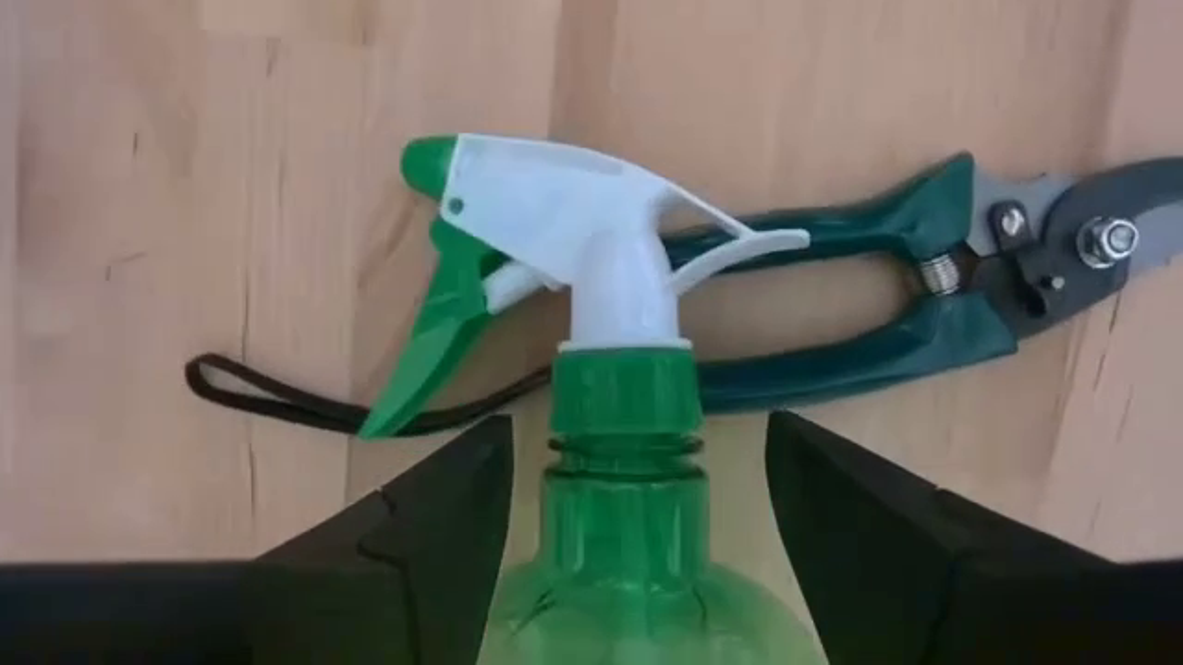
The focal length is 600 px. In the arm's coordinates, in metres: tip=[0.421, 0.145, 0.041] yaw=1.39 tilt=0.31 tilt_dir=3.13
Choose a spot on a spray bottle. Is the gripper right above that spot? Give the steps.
Spray bottle: pixel (620, 499)
Spot straight below the gripper: (644, 437)
Gap right in the image ≈ -0.004 m
Gap up in the image ≈ -0.010 m
Image right, in the arm's axes = (cos(yaw), sin(yaw)) = (cos(1.39), sin(1.39)) = (0.180, 0.984)
Image up, in the arm's axes = (-sin(yaw), cos(yaw)) = (-0.984, 0.180)
Move = gap right × image right + gap up × image up = -0.004 × (0.180, 0.984) + (-0.010) × (-0.984, 0.180) = (0.009, -0.006) m
Goal = tip + move = (0.421, 0.145) + (0.009, -0.006) = (0.430, 0.139) m
Distance to move = √(0.009² + (-0.006)²) = 0.011 m
Lined up (within 0.02 m)? 0.011 < 0.02, so yes
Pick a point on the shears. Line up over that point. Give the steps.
Shears: pixel (939, 340)
Spot straight below the gripper: (644, 437)
Gap right in the image ≈ 0.070 m
Gap up in the image ≈ 0.016 m
Image right, in the arm's axes = (cos(yaw), sin(yaw)) = (cos(1.39), sin(1.39)) = (0.180, 0.984)
Image up, in the arm's axes = (-sin(yaw), cos(yaw)) = (-0.984, 0.180)
Move = gap right × image right + gap up × image up = 0.070 × (0.180, 0.984) + 0.016 × (-0.984, 0.180) = (-0.003, 0.072) m
Goal = tip + move = (0.421, 0.145) + (-0.003, 0.072) = (0.418, 0.217) m
Distance to move = √((-0.003)² + 0.072²) = 0.072 m
Lined up to begin with (within 0.02 m)? 0.072 ≥ 0.02, so no
